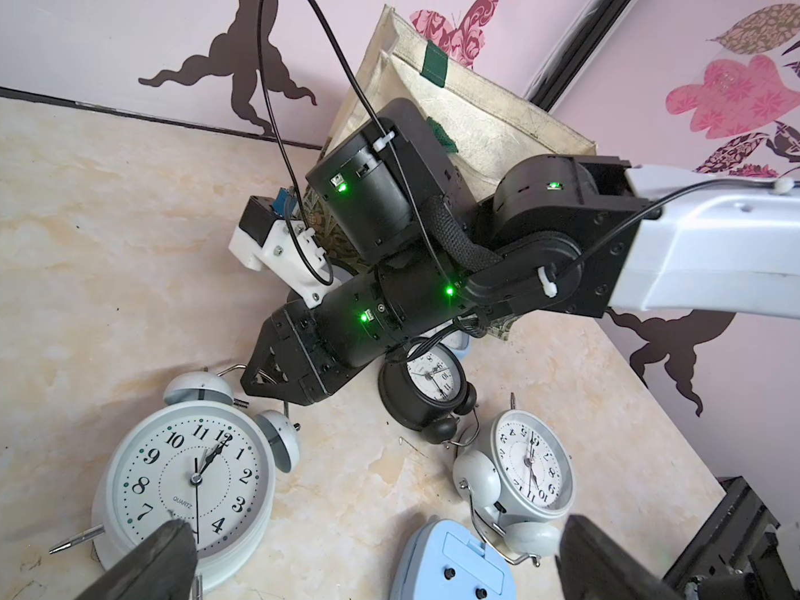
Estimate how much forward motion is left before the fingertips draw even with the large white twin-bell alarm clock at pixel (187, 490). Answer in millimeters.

115

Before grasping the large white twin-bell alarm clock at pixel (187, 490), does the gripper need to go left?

Yep.

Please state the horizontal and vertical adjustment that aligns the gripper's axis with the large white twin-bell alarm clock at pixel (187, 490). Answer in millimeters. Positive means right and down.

-120, 114

